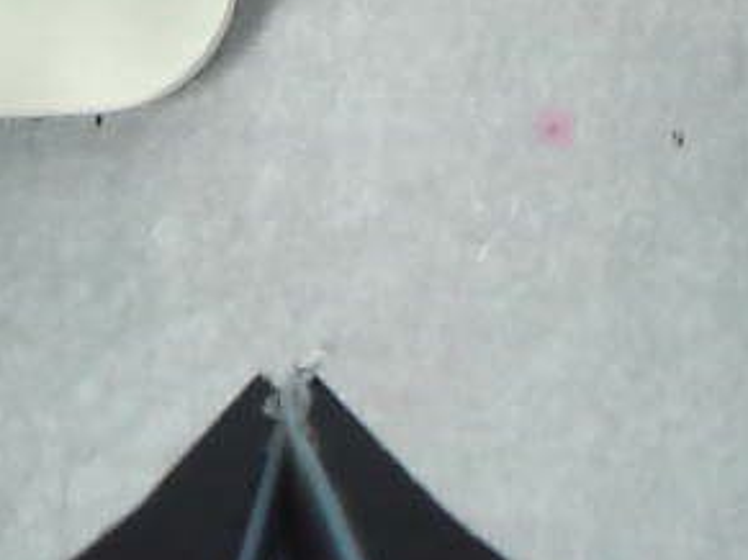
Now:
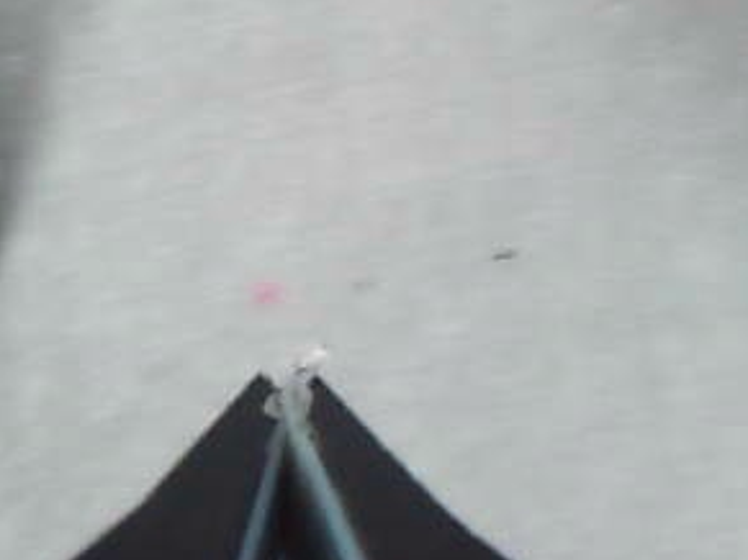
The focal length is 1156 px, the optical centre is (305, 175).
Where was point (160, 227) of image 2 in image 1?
[442, 28]
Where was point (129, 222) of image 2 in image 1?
[408, 16]
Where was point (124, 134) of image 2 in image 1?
out of view
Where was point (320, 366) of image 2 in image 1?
[599, 219]
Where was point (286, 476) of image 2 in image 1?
on the gripper
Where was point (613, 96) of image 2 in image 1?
out of view
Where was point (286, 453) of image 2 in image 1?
on the gripper
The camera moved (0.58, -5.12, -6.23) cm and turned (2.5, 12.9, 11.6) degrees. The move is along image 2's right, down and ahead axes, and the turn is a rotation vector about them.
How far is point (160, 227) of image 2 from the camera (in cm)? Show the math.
In image 1: (442, 28)
Lens distortion: small
With the camera's turn undone = (442, 28) rotated by (-2.5, -12.9, -11.6) degrees = (155, 81)
Shift in y = 81 - 227 = -146 px
Pixels from centre = 81 - 175 = -94 px
Depth = (focal length * move down - pixels from centre * move ahead) / shift = (1156 * (-5.12) - (-94) * (-6.23)) / (-146) = (-5918.72 - 585.62) / (-146) = -6504.34 / (-146) = 44.6 cm
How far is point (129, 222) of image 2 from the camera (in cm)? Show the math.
In image 1: (408, 16)
Lens distortion: small
With the camera's turn undone = (408, 16) rotated by (-2.5, -12.9, -11.6) degrees = (119, 75)
Shift in y = 75 - 222 = -147 px
Pixels from centre = 75 - 175 = -100 px
Depth = (focal length * move down - pixels from centre * move ahead) / shift = (1156 * (-5.12) - (-100) * (-6.23)) / (-147) = (-5918.72 - 623) / (-147) = -6541.72 / (-147) = 44.5 cm
